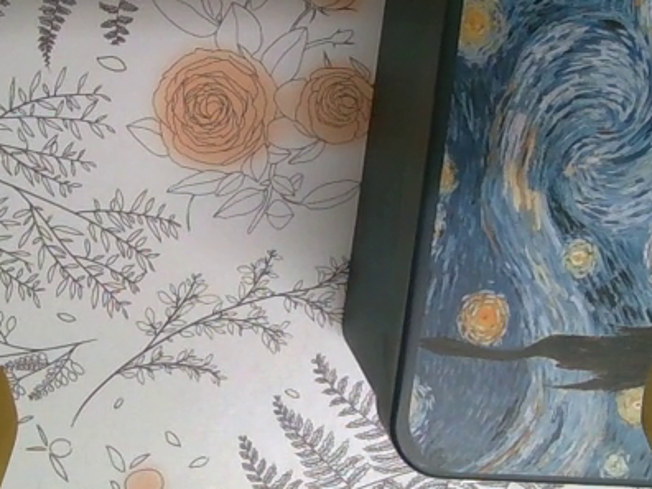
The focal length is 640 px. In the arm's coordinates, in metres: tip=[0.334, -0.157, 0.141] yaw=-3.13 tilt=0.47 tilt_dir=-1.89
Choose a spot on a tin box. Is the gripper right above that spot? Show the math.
Tin box: at (608, 134)
Where the gripper would land: (265, 251)
Error right in the image ≈ 0.076 m
Error up in the image ≈ 0.037 m
Image right, in the arm's axes = (cos(yaw), sin(yaw)) = (cos(-3.13), sin(-3.13)) = (-1.000, -0.012)
Image up, in the arm's axes = (-sin(yaw), cos(yaw)) = (0.012, -1.000)
Move = error right * image right + error up * image up = 0.076 * (-1.000, -0.012) + 0.037 * (0.012, -1.000) = (-0.076, -0.038) m
New position = tip + move = (0.334, -0.157) + (-0.076, -0.038) = (0.258, -0.195) m
Distance to move = sqrt((-0.076)^2 + (-0.038)^2) = 0.085 m
Lined up (within 0.02 m)? 0.085 >= 0.02, so no
